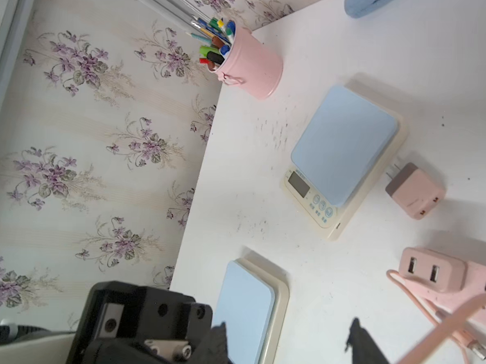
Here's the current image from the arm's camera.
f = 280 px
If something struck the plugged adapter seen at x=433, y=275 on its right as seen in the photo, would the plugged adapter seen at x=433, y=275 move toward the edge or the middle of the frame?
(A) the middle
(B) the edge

(A)

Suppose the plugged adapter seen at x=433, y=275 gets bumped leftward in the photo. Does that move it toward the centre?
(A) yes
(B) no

(A)

